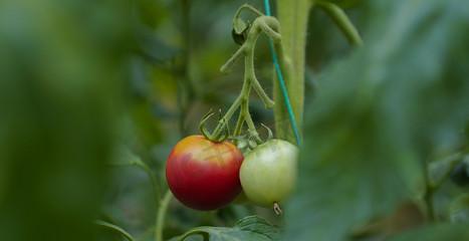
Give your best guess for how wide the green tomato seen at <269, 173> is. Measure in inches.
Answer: Just about 2 in.
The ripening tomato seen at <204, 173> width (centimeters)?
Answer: About 6 cm, judging by the image.
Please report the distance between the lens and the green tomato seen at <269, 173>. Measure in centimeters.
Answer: About 114 cm from the camera.
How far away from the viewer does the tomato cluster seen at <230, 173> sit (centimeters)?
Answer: 119 cm from the camera.
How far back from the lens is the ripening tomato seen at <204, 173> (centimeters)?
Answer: Roughly 119 cm.
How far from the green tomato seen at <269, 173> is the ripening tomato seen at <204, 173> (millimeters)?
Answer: My estimate is 70 mm.
